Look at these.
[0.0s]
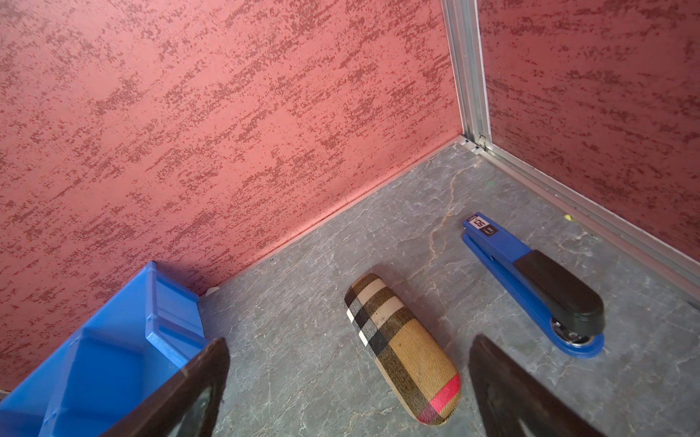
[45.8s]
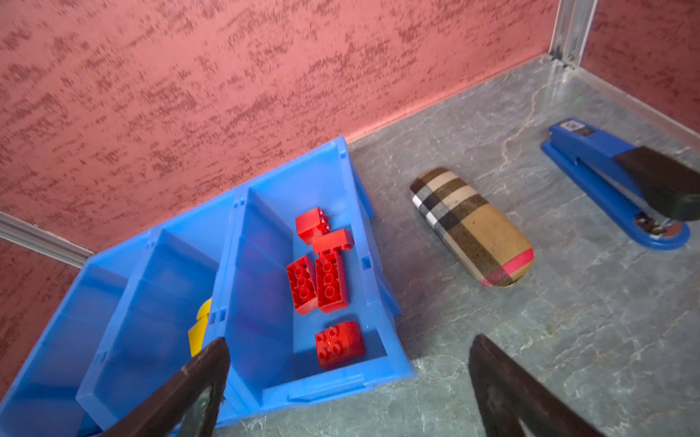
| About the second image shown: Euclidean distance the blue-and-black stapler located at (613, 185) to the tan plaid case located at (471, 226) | 14 cm. |
